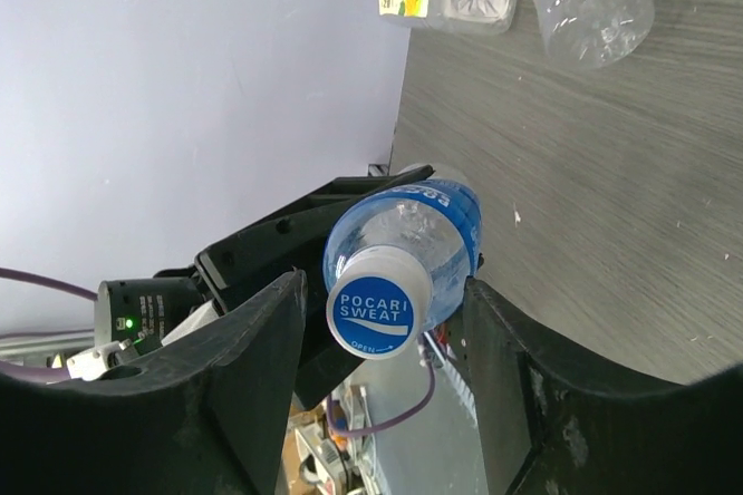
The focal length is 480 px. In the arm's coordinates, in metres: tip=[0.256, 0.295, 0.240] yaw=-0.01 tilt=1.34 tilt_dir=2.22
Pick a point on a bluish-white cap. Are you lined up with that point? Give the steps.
Bluish-white cap: at (380, 293)
Going straight down, the gripper lands at: (382, 283)
Offset right in the picture ≈ 0.007 m
Offset up in the picture ≈ -0.002 m
Picture right, in the arm's axes = (cos(yaw), sin(yaw)) = (cos(-0.01), sin(-0.01)) = (1.000, -0.010)
Picture up, in the arm's axes = (-sin(yaw), cos(yaw)) = (0.010, 1.000)
Move = offset right × picture right + offset up × picture up = 0.007 × (1.000, -0.010) + (-0.002) × (0.010, 1.000) = (0.007, -0.002) m
Goal = tip + move = (0.256, 0.295) + (0.007, -0.002) = (0.263, 0.293) m
Distance to move = √(0.007² + (-0.002)²) = 0.007 m
Lined up (within 0.02 m)? 0.007 < 0.02, so yes
